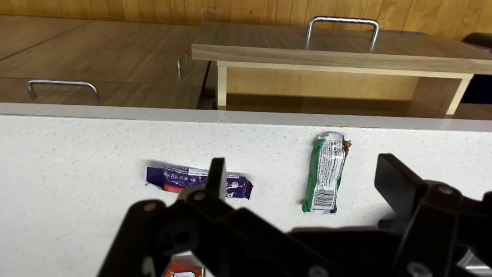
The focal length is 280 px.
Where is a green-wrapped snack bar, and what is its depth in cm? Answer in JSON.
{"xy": [332, 144], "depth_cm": 36.8}
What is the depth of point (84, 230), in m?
0.451
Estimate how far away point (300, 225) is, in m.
0.463
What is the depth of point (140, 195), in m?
0.416
